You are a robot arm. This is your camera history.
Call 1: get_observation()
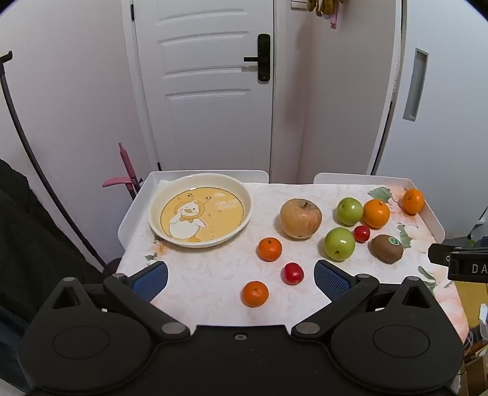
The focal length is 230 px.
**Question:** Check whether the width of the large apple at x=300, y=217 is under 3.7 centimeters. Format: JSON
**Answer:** {"result": false}

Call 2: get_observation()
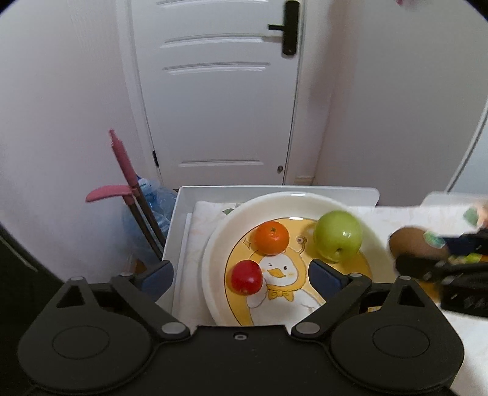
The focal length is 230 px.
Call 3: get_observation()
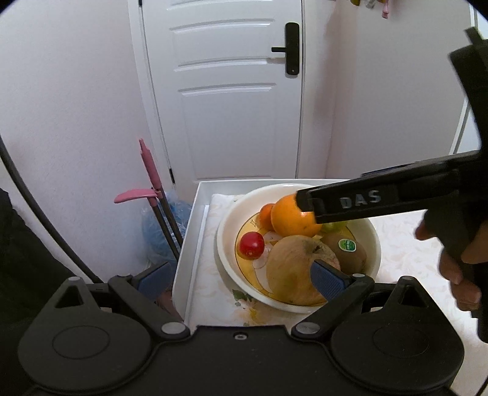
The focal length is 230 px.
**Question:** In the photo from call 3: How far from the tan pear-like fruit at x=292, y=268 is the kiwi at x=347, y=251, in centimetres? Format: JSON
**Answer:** {"result_cm": 8.0}

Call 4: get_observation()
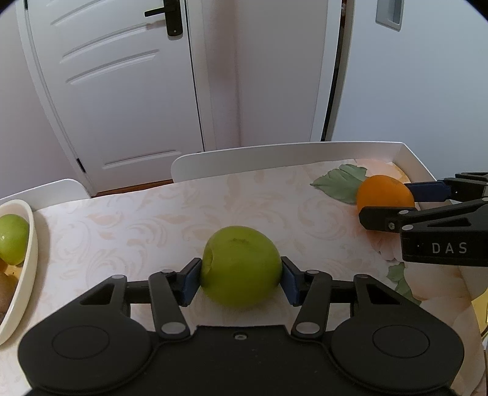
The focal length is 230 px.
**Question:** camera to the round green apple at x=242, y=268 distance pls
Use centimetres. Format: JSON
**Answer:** {"result_cm": 11.7}

